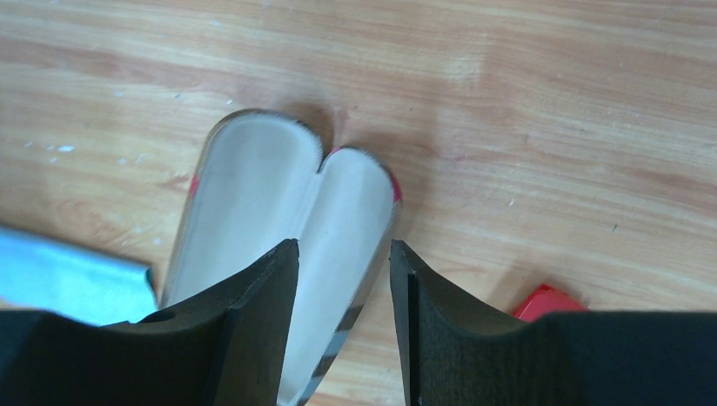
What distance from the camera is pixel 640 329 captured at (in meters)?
0.032

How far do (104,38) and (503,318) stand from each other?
0.244 meters

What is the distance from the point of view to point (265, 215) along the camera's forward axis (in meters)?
0.217

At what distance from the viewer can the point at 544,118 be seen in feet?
0.615

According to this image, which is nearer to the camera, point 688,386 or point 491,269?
point 688,386

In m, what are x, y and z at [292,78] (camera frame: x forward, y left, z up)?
(0.199, 0.035, 0.066)

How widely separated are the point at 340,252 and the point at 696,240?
0.187 meters

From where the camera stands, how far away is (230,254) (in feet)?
0.734

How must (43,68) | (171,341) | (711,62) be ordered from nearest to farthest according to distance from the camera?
(171,341) < (711,62) < (43,68)

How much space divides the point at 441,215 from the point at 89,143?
21.8 centimetres

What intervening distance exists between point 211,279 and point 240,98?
10.9cm

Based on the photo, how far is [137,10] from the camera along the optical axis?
0.652 ft

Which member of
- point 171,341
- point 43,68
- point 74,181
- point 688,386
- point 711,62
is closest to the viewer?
point 688,386

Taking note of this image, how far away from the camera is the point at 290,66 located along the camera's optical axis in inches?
7.76

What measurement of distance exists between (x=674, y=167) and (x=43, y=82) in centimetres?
35.2

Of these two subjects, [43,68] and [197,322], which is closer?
[197,322]

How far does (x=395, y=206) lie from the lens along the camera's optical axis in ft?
0.584

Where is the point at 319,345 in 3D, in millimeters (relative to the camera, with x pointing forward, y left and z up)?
(194, 20, -74)

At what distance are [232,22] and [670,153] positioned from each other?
0.232 metres

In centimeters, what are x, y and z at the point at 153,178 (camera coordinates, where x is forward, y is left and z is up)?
(22.9, 12.6, 1.5)

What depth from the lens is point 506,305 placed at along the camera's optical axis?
222 mm

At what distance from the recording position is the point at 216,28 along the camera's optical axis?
7.72 inches

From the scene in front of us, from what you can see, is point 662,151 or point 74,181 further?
point 74,181
